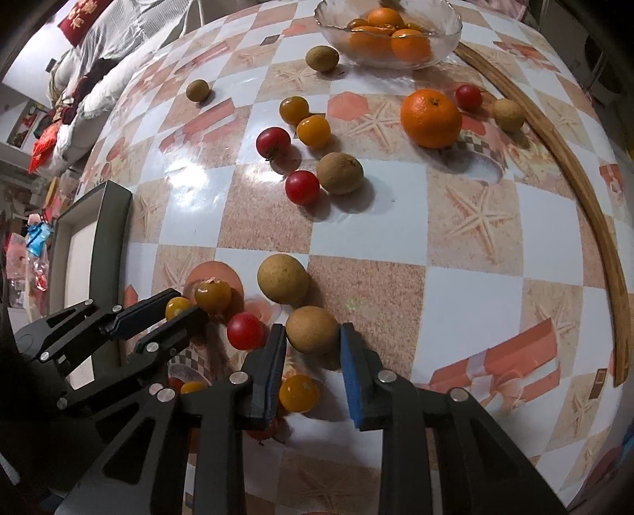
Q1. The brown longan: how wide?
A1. 0.024 m.

